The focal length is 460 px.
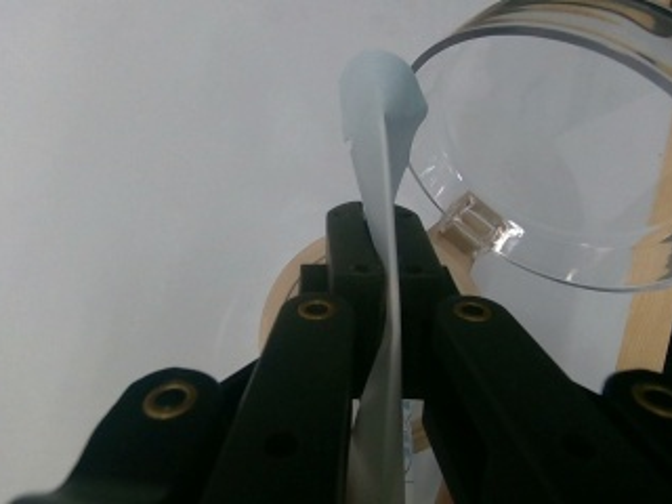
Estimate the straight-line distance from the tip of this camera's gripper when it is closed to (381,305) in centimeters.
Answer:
2.4

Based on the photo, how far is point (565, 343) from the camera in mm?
247

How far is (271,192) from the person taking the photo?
261 millimetres

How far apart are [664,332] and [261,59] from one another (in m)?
0.280

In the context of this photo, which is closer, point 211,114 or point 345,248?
point 345,248

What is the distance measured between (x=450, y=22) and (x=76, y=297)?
27.1 centimetres

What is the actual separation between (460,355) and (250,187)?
0.211m

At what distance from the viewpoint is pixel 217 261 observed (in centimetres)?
25.6

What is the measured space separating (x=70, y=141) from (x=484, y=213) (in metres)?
0.242

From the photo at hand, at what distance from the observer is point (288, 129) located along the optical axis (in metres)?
0.266

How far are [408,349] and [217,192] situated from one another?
19.9 centimetres

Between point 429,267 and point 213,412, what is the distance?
5.2 centimetres

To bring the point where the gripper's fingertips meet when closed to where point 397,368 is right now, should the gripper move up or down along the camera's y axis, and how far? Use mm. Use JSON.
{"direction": "down", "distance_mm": 20}

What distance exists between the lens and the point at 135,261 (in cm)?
25.6

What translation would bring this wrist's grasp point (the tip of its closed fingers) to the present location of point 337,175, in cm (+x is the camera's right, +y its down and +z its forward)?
(-1.0, -4.6, 15.0)

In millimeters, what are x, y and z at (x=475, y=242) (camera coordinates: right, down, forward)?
(46, -3, 151)

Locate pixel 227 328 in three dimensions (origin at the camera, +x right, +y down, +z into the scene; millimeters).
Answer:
(-59, 42, 250)

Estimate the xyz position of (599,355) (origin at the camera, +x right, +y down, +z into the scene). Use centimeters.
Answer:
(14.4, 5.7, 24.6)

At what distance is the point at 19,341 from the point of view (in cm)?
25.0

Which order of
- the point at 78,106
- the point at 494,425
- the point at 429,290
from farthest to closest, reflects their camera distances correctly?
the point at 78,106
the point at 429,290
the point at 494,425

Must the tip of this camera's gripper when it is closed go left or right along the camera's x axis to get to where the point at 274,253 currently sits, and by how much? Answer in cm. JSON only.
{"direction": "left", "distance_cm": 4.5}

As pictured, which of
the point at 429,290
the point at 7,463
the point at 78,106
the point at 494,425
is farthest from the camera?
the point at 78,106

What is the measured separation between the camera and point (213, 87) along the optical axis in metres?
0.271

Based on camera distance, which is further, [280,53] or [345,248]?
[280,53]

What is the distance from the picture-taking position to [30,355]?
249mm

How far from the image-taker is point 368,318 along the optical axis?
0.291 feet
